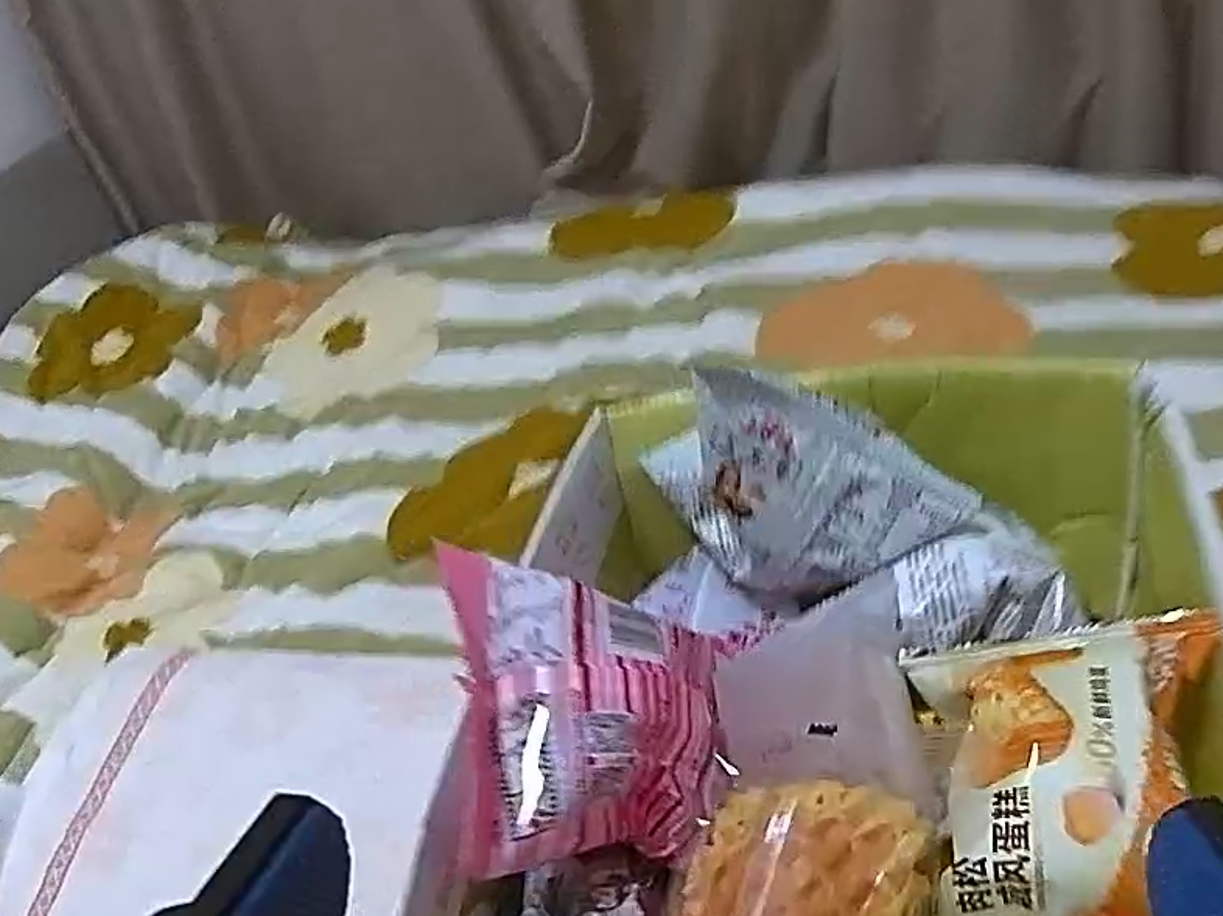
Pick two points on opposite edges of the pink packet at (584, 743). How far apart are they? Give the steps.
Physical size ≈ 8.6 cm
Opposite edges: (574, 582), (592, 849)
Size in pixels = √((592 - 574)² + (849 - 582)²) = 268 px
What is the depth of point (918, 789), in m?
0.270
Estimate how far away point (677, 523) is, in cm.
44.3
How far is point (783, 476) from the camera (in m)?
0.356
